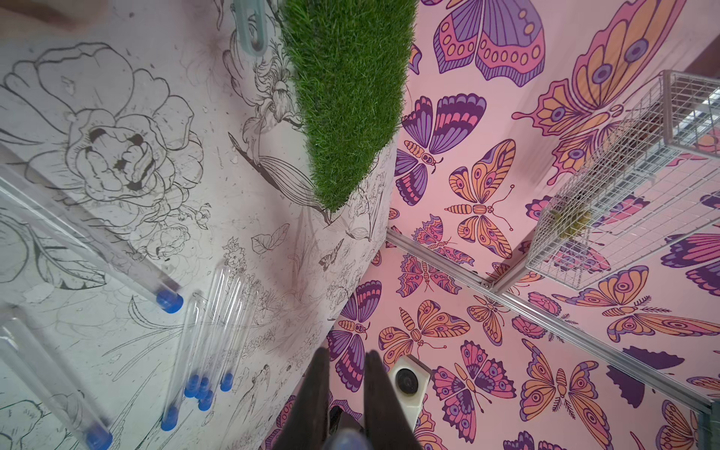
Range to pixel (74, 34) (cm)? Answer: The depth is 12.0 cm.
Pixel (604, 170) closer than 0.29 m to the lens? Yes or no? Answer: No
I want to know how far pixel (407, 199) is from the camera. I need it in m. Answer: Maybe 0.804 m.
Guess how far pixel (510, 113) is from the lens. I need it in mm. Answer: I'd estimate 475 mm.
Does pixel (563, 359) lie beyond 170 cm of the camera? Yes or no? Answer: No
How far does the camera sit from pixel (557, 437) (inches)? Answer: The camera is 25.7 in from pixel (557, 437).
